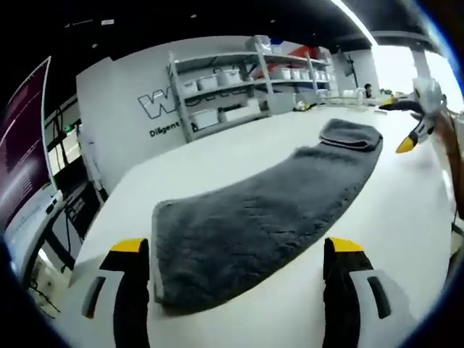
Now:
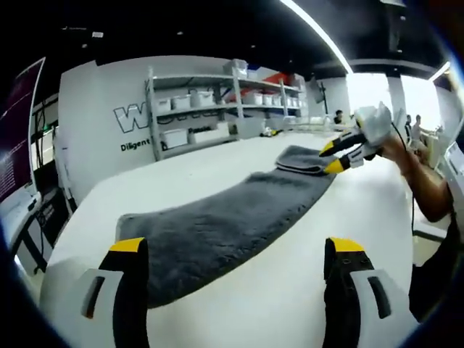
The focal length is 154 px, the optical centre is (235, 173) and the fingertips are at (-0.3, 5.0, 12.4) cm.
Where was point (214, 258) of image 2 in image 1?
[275, 248]
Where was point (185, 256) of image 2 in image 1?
[240, 247]
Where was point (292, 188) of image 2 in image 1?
[342, 164]
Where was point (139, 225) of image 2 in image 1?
[179, 213]
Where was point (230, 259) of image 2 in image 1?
[292, 248]
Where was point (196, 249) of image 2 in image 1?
[251, 238]
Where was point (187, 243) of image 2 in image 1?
[238, 230]
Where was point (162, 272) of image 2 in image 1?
[211, 268]
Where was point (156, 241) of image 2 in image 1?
[201, 229]
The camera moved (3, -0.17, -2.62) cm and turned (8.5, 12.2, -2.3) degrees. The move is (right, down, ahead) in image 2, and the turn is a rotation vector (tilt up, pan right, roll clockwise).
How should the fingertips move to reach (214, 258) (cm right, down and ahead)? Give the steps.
Same point in image 1: (275, 248)
Lens distortion: too large to triangulate
Depth by eye ≈ 15.4 cm
Right of the camera ≈ -2.4 cm
Down from the camera ≈ 9.5 cm
Offset = (right, down, depth) − fingertips = (-2.4, 9.5, 15.4) − (-0.3, 5.0, 12.4) = (-2.1, 4.5, 3.0) cm
Between the fingers? no
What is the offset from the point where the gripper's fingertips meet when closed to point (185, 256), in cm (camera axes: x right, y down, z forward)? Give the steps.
Same point in image 1: (240, 247)
Lens distortion: too large to triangulate
Depth by eye ≈ 15.9 cm
Right of the camera ≈ -6.0 cm
Down from the camera ≈ 9.9 cm
Offset = (right, down, depth) − fingertips = (-6.0, 9.9, 15.9) − (-0.3, 5.0, 12.4) = (-5.7, 4.9, 3.5) cm
Between the fingers? no
